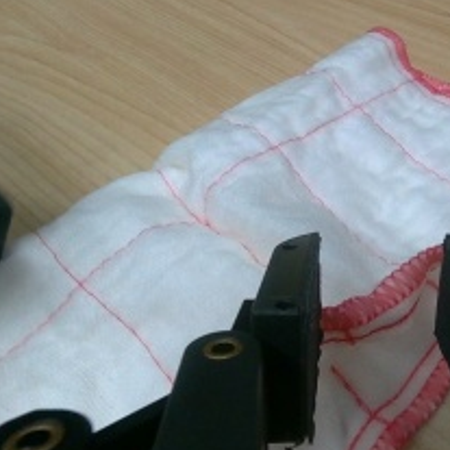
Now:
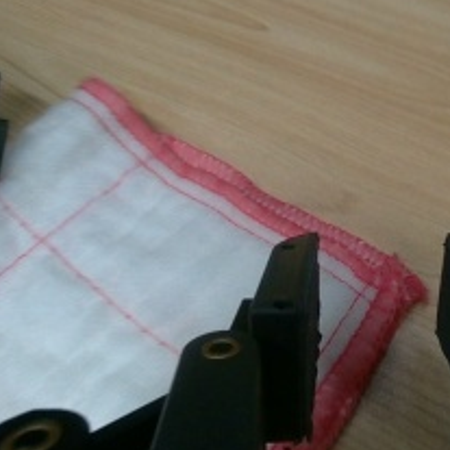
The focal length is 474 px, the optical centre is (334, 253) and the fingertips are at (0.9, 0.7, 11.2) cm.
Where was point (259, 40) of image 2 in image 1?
[447, 22]
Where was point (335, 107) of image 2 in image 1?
out of view
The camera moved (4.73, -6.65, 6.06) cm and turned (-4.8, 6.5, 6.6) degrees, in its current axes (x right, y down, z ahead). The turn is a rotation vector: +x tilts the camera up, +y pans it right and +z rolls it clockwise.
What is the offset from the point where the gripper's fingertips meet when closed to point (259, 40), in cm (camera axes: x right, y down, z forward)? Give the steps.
Same point in image 1: (447, 22)
Lens distortion: small
Without the rotation = (447, 22) rotated by (4.8, -6.5, -6.6) degrees = (365, -34)
Disparity in x = 365 - 259 = 106 px
Pixels from centre = 365 - 334 = 31 px
Depth = (focal length × move right - pixels from centre × move ahead) / disparity = (474 × 4.73 - 31 × 6.06) / 106 = (2242.02 - 187.86) / 106 = 2054.16 / 106 = 19.4 cm
Right of the camera = (x - centre x) × depth / focal length = (259 - 334) × 19.4 / 474 = -3.1 cm
Down from the camera = (y - centre y) × depth / focal length = (40 - 253) × 19.4 / 474 = -8.7 cm
From the fingertips = (right, down, depth) - fingertips = (-3.1, -8.7, 19.4) - (0.9, 0.7, 11.2) = (-4.0, -9.4, 8.2) cm
Between the fingers? no
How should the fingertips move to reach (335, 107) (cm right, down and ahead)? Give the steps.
Same point in image 1: out of view, so can't triangulate
Depth by eye ≈ 17.0 cm
Right of the camera = (x - centre x) × depth / focal length = (335 - 334) × 17.0 / 474 = 0.0 cm
Down from the camera = (y - centre y) × depth / focal length = (107 - 253) × 17.0 / 474 = -5.2 cm
From the fingertips = (right, down, depth) - fingertips = (0.0, -5.2, 17.0) - (0.9, 0.7, 11.2) = (-0.9, -5.9, 5.8) cm
Between the fingers? no
